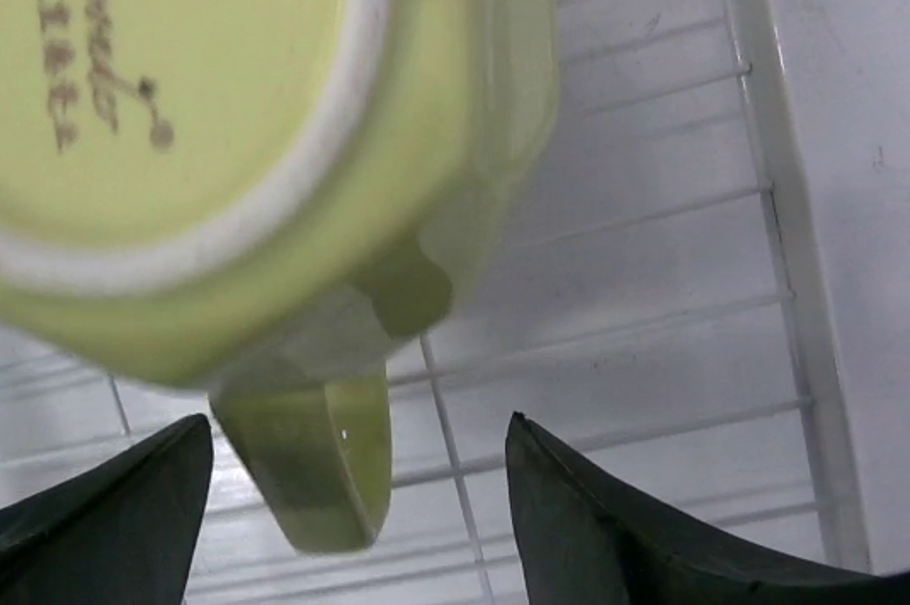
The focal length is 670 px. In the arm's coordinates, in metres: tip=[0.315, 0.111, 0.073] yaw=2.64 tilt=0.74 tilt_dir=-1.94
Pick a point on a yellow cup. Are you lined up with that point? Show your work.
Yellow cup: at (223, 169)
Spot straight below the gripper: (355, 434)
Gap right in the image ~ 0.006 m (measured in the arm's xy plane; from this camera angle, the point appears left of the landing spot)
Gap up in the image ~ 0.047 m
Image right, in the arm's axes = (cos(yaw), sin(yaw)) = (cos(2.64), sin(2.64)) = (-0.877, 0.481)
Image up, in the arm's axes = (-sin(yaw), cos(yaw)) = (-0.481, -0.877)
Move = gap right * image right + gap up * image up = 0.006 * (-0.877, 0.481) + 0.047 * (-0.481, -0.877) = (-0.028, -0.038) m
Goal = tip + move = (0.315, 0.111) + (-0.028, -0.038) = (0.287, 0.073) m
Length of the move = sqrt((-0.028)**2 + (-0.038)**2) = 0.047 m
Lined up (within 0.02 m)? 0.047 >= 0.02, so no
